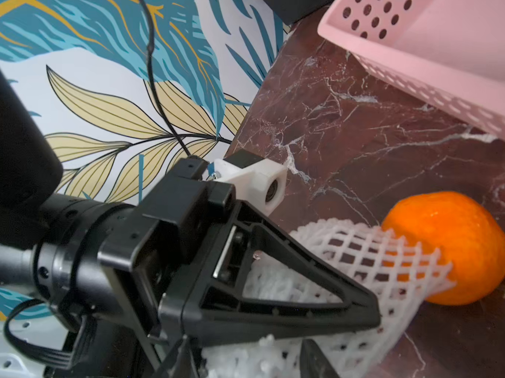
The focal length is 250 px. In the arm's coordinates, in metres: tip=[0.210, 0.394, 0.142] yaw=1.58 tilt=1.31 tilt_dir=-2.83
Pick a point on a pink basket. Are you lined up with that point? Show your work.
Pink basket: at (499, 58)
Going straight down, the gripper lands at: (245, 351)
Error right in the image ≈ 0.152 m
Error up in the image ≈ 0.181 m
Image right, in the arm's axes = (cos(yaw), sin(yaw)) = (cos(1.58), sin(1.58)) = (-0.009, 1.000)
Image up, in the arm's axes = (-sin(yaw), cos(yaw)) = (-1.000, -0.009)
Move = error right × image right + error up × image up = 0.152 × (-0.009, 1.000) + 0.181 × (-1.000, -0.009) = (-0.182, 0.150) m
New position = tip + move = (0.210, 0.394) + (-0.182, 0.150) = (0.028, 0.544) m
Distance to move = √((-0.182)² + 0.150²) = 0.236 m
Lined up (within 0.02 m)? 0.236 ≥ 0.02, so no
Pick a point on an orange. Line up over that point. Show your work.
Orange: at (445, 220)
Going straight down, the gripper lands at: (245, 351)
Error right in the image ≈ 0.072 m
Error up in the image ≈ 0.065 m
Image right, in the arm's axes = (cos(yaw), sin(yaw)) = (cos(1.58), sin(1.58)) = (-0.009, 1.000)
Image up, in the arm's axes = (-sin(yaw), cos(yaw)) = (-1.000, -0.009)
Move = error right × image right + error up × image up = 0.072 × (-0.009, 1.000) + 0.065 × (-1.000, -0.009) = (-0.066, 0.071) m
New position = tip + move = (0.210, 0.394) + (-0.066, 0.071) = (0.144, 0.465) m
Distance to move = √((-0.066)² + 0.071²) = 0.097 m
Lined up to begin with (within 0.02 m)? 0.097 ≥ 0.02, so no
